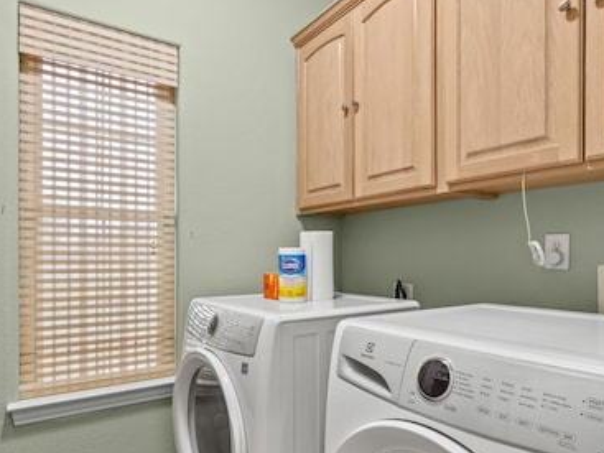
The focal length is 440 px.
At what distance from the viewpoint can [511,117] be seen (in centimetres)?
126

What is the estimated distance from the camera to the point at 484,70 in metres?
1.33

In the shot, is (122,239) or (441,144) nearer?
(441,144)

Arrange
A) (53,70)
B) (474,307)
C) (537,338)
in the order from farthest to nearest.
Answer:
(53,70) → (474,307) → (537,338)

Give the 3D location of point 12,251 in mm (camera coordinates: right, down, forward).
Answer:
(-1028, 93, 1576)

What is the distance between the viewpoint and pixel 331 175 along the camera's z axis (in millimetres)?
1962

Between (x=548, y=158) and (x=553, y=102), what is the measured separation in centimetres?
14

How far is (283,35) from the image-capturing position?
228 centimetres

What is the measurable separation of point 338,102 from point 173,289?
3.52ft

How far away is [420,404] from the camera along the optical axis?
79 cm

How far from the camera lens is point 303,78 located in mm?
2170

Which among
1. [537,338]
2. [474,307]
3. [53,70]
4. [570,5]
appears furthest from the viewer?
[53,70]

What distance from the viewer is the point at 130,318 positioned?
180 centimetres

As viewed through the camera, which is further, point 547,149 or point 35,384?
point 35,384

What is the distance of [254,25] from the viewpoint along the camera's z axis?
7.19 ft

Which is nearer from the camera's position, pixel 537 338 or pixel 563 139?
pixel 537 338

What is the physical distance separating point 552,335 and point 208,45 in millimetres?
1814

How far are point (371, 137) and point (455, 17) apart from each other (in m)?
0.49

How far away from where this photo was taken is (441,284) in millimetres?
1814

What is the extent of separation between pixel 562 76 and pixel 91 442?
6.59 feet

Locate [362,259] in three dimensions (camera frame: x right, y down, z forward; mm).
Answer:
(313, 176, 2248)

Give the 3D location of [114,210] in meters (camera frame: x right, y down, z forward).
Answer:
(-0.75, -0.06, 1.79)

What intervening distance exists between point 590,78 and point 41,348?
1924 mm
